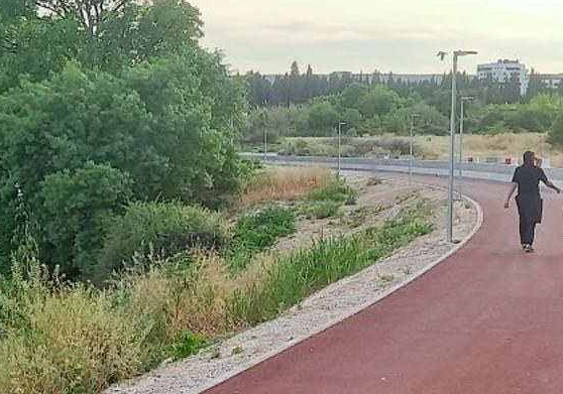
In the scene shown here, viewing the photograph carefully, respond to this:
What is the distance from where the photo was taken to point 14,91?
37135 mm

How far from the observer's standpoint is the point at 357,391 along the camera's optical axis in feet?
30.8

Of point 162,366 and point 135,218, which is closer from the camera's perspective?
point 162,366

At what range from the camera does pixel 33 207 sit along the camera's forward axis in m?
34.9

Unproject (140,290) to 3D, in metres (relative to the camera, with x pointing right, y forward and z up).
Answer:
(-2.02, 16.55, -1.35)

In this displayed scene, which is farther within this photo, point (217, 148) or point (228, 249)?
point (217, 148)

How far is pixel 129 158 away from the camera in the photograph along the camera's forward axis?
3443 cm

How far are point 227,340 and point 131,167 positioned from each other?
21.6 metres

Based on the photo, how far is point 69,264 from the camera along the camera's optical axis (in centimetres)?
3394

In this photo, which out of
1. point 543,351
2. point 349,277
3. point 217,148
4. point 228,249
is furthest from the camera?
point 217,148

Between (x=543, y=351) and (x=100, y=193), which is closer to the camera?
(x=543, y=351)

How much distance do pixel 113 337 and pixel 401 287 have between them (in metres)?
3.99

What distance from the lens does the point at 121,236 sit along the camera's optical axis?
103 feet

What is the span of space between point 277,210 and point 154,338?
74.2ft

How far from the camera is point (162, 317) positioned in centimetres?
1542

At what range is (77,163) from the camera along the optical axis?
111 feet

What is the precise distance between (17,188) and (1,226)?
5.97 ft

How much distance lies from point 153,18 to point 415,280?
28270mm

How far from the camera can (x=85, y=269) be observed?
3245 centimetres

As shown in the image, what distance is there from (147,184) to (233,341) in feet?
73.0

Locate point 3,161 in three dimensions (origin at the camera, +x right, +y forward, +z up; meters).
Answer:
(-8.71, 36.08, 1.11)

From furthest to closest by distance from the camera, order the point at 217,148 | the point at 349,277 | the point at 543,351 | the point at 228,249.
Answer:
the point at 217,148 → the point at 228,249 → the point at 349,277 → the point at 543,351

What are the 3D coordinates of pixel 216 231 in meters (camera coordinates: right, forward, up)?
(-1.81, 32.01, -0.95)
